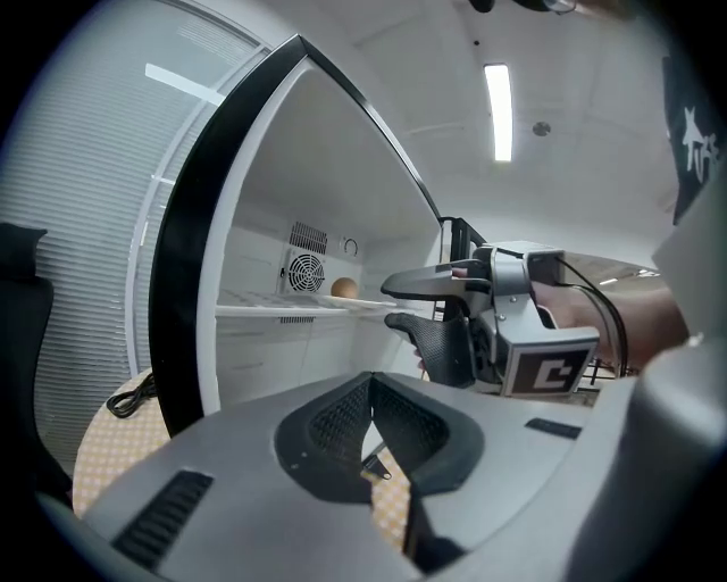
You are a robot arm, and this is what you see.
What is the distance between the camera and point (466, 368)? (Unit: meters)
0.13
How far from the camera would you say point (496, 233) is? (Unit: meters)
2.48
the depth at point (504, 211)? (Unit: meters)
2.39
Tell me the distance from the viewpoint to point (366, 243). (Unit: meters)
0.46
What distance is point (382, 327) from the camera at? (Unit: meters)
0.42
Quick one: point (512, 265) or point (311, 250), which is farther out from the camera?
point (311, 250)
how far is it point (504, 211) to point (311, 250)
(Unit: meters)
3.55
